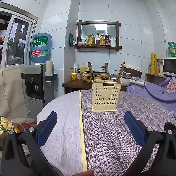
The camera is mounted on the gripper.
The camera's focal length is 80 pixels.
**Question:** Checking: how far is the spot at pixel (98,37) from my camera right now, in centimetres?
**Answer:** 116.7 cm

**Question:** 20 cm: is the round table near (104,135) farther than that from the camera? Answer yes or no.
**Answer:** yes

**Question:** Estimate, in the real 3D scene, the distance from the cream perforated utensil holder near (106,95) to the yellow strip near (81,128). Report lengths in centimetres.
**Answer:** 19.2 cm

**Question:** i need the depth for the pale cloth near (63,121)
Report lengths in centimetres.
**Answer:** 32.1 cm

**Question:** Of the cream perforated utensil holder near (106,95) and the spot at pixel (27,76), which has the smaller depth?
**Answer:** the cream perforated utensil holder near (106,95)

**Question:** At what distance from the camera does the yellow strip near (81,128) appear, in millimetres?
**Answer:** 289 mm

